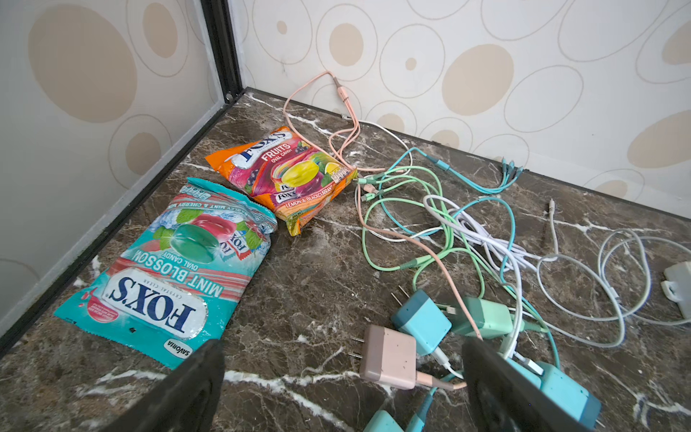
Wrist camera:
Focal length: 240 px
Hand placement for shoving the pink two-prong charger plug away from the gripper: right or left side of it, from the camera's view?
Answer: left
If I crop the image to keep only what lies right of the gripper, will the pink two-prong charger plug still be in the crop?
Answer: yes
